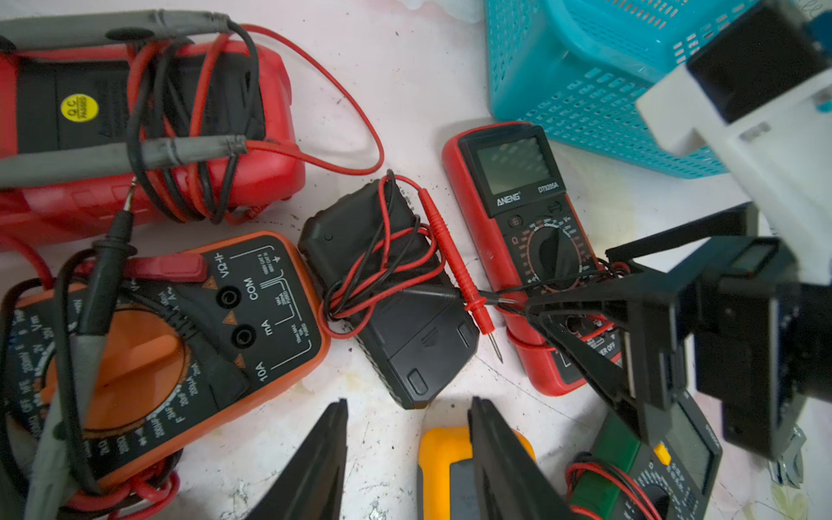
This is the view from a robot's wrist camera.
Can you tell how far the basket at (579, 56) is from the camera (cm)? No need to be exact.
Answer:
17
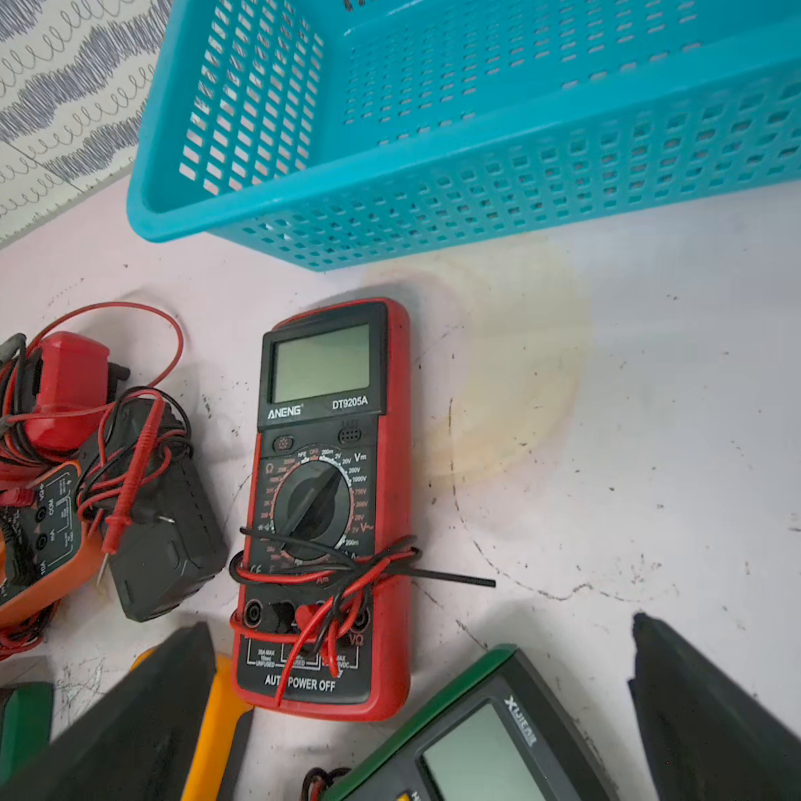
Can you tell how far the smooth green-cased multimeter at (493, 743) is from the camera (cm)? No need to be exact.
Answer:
17
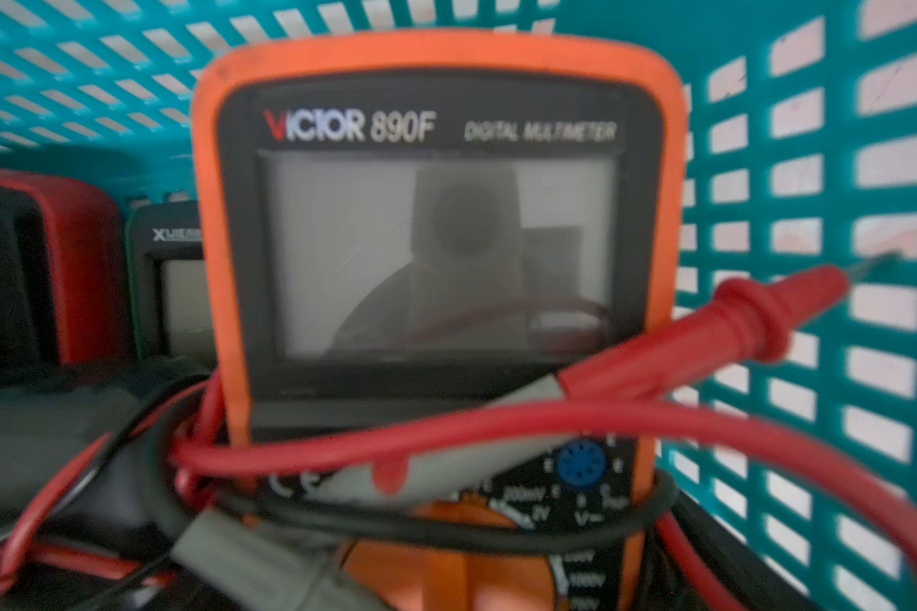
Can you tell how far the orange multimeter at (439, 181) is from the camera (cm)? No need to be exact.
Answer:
7
